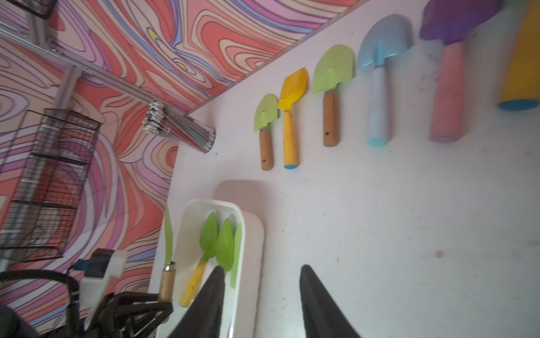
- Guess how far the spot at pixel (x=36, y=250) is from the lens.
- ~0.534 m.
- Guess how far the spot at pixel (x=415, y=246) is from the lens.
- ~0.215 m.
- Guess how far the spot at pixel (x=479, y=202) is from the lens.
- ~0.189 m.
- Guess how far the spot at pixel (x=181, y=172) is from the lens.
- ~0.716 m.
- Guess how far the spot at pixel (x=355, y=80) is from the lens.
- ~0.315 m.
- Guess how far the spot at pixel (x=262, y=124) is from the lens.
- ~0.431 m.
